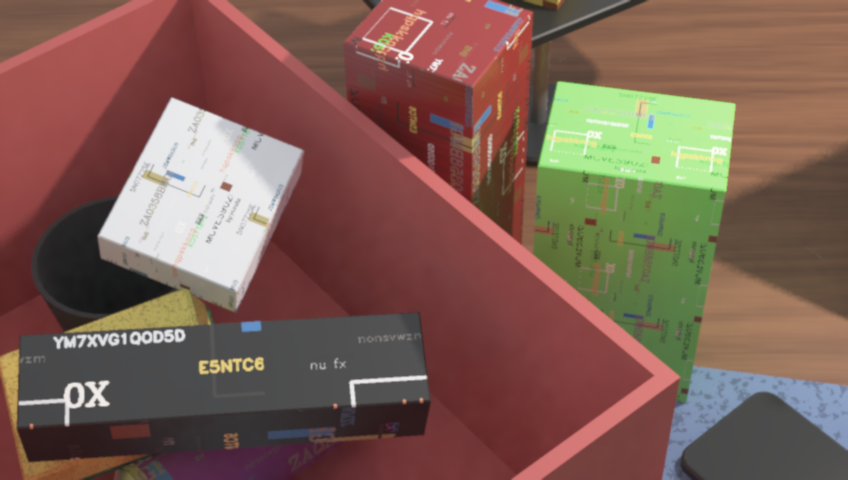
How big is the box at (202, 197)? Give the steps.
Physical size ≈ 9.1 cm
Edges: (163, 282), (237, 124)
Apparent size = √((237 − 163)² + (282 − 124)²) = 174 px
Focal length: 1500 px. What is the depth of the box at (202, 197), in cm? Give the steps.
Distance = focal length × physical size ÷ apparent size = 1500 × 9.1 ÷ 174 = 78.4 cm
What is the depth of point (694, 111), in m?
0.766
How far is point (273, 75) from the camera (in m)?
0.814
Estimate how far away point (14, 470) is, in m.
0.823
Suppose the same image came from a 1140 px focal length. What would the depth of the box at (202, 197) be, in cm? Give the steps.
Distance = focal length × physical size ÷ apparent size = 1140 × 9.1 ÷ 174 = 59.6 cm
